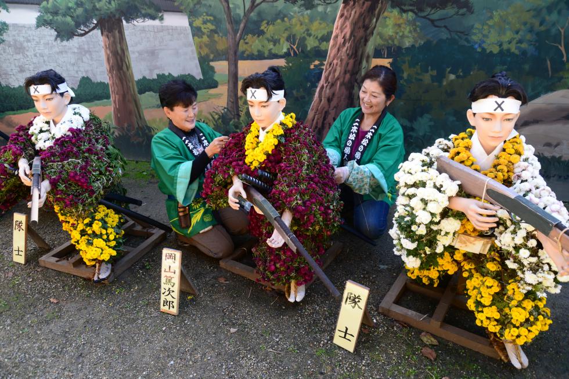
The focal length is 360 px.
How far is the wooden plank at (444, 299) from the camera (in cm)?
257.1
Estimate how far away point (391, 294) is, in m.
2.79
